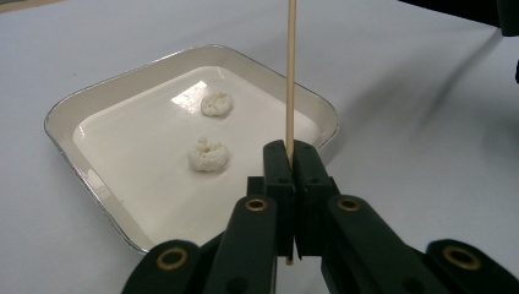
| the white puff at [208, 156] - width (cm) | 2.3 |
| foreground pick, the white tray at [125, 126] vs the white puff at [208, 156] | white puff |
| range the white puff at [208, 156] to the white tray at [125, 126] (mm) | 74 |
